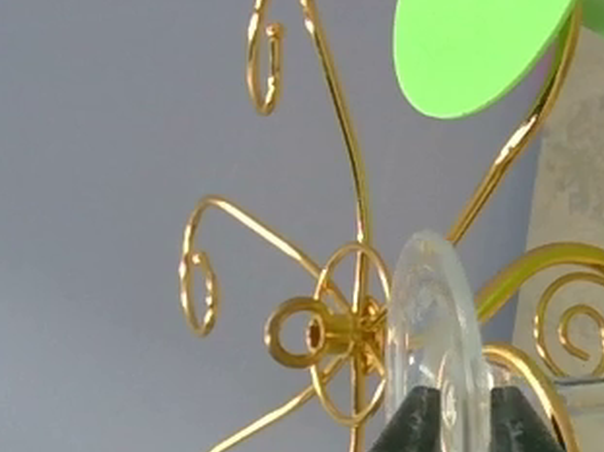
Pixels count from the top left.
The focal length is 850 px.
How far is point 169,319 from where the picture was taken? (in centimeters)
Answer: 64.6cm.
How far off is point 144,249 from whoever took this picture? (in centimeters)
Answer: 63.5cm.
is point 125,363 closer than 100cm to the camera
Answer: Yep.
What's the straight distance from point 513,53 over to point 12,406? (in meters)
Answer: 0.529m.
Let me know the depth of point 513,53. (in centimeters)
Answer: 17.3cm.
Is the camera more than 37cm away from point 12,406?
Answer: Yep.
